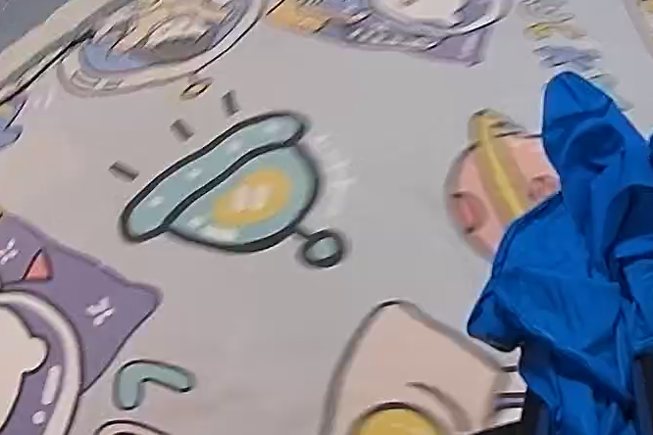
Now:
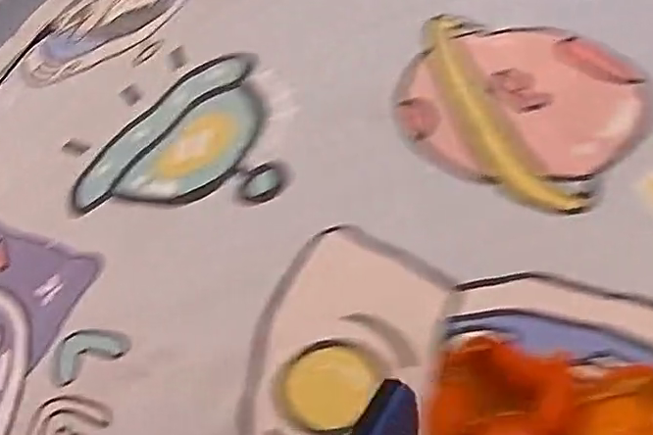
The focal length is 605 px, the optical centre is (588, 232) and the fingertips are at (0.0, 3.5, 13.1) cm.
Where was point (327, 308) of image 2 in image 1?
[392, 373]
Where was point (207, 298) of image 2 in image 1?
[275, 349]
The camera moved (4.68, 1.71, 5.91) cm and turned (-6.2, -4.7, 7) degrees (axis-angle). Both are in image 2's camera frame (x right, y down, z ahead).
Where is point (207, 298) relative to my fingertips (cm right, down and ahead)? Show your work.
Match in image 1: (275, 349)
Lens distortion: too large to triangulate
Estimated depth ≈ 24.8 cm
Right of the camera ≈ -18.3 cm
Down from the camera ≈ 3.1 cm
From the fingertips = (right, down, depth) - fingertips = (-18.3, 3.1, 24.8) - (0.0, 3.5, 13.1) = (-18.3, -0.4, 11.7) cm
Between the fingers? no
